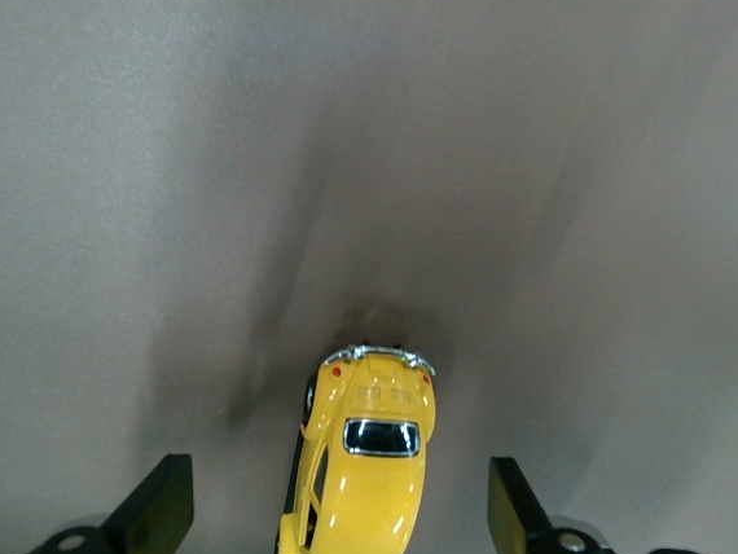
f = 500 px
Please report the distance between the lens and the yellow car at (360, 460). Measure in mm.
It's roughly 154 mm from the lens.
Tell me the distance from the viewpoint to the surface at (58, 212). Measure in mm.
The depth is 154 mm.
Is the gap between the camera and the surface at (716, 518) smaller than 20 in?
yes
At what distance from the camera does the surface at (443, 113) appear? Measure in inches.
6.6 in, roughly.
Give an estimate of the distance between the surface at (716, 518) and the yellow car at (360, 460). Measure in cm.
Looks like 22.4 cm.
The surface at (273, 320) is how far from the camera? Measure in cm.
Roughly 17.8 cm from the viewpoint.
